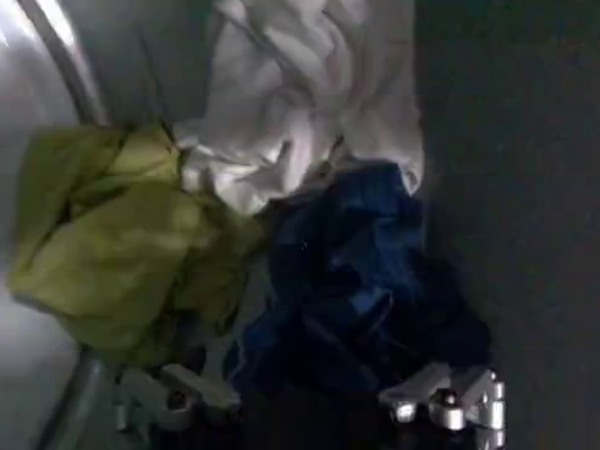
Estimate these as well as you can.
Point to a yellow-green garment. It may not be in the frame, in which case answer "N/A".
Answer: 115,245
